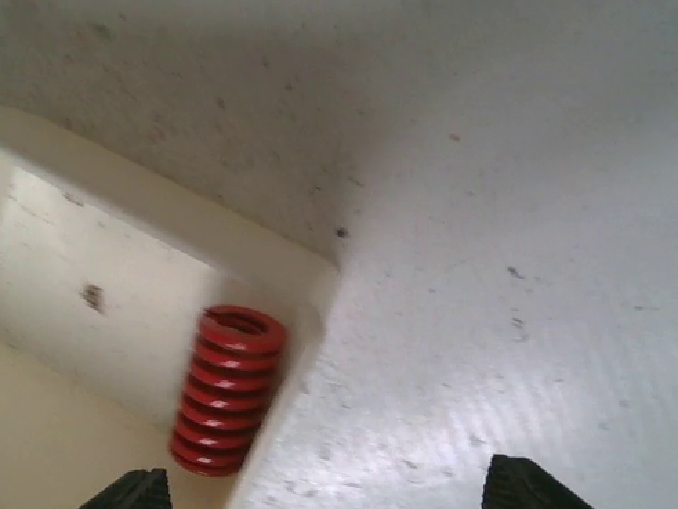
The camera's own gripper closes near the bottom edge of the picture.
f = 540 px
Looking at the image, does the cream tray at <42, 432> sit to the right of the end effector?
Nope.

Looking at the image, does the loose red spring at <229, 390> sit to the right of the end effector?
Nope.

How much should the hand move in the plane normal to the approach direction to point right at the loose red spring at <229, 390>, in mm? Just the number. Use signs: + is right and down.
[-30, 34]

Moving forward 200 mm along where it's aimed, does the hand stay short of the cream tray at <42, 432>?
Nope.

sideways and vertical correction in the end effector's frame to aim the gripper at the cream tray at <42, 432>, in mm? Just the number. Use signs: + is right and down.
[-99, 55]

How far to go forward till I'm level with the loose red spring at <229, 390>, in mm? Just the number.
75

